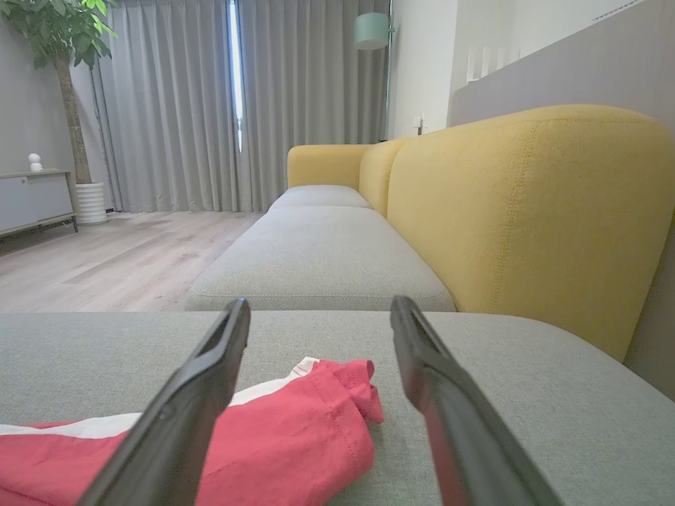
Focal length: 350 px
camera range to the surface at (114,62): 3.35 meters
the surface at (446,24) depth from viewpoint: 1.84 meters
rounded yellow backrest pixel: (534,211)
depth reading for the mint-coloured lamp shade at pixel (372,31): 2.94 meters
